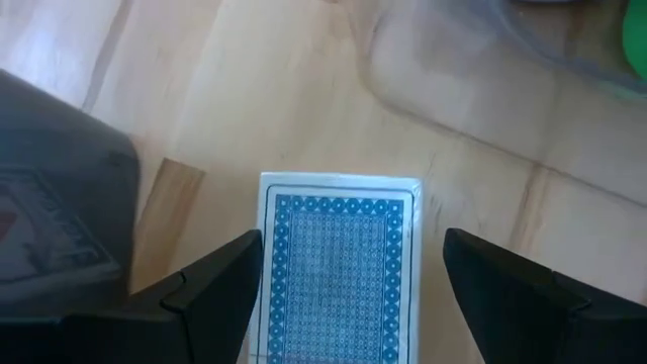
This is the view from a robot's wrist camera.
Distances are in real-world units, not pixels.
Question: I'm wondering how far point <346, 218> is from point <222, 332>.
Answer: About 6.0 centimeters.

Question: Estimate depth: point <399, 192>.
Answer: About 12.2 centimeters.

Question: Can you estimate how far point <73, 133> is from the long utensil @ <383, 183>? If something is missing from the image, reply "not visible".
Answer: not visible

